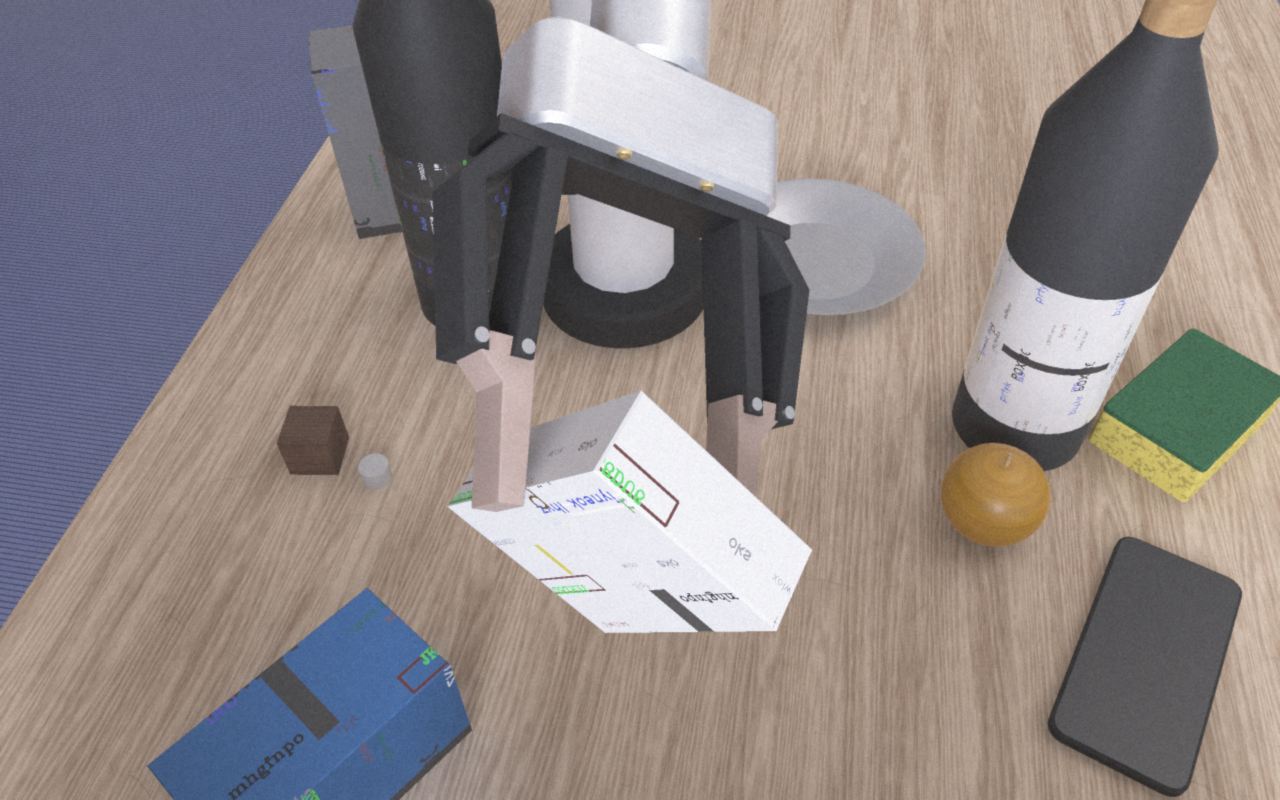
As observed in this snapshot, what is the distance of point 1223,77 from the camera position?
0.997 metres

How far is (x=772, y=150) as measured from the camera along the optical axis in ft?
1.196

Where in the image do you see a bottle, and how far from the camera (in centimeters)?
(1091,237), 54.0 centimeters

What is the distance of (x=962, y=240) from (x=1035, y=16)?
39.4 centimetres

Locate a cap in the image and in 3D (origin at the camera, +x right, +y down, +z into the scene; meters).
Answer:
(375, 471), at (-0.175, 0.047, 0.677)

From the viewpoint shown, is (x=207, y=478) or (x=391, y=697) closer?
(x=391, y=697)

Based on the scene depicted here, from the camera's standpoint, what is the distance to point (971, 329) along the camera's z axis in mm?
774

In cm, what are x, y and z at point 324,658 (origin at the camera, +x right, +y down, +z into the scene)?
(-15.9, 13.0, 51.6)

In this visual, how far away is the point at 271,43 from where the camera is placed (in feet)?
7.929

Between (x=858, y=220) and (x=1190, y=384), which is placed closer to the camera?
(x=1190, y=384)

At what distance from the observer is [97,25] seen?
249.2 cm

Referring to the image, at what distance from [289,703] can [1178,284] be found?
70.5cm

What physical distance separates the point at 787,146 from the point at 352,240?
395 mm

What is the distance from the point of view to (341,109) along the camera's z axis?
30.33 inches

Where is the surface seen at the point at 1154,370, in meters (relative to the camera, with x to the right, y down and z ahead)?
(0.346, -0.020, 0.690)

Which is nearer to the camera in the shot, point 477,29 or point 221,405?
point 477,29

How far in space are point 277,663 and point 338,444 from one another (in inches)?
8.10

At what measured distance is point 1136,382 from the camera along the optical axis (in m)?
0.683

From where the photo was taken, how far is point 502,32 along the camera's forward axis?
3.555ft
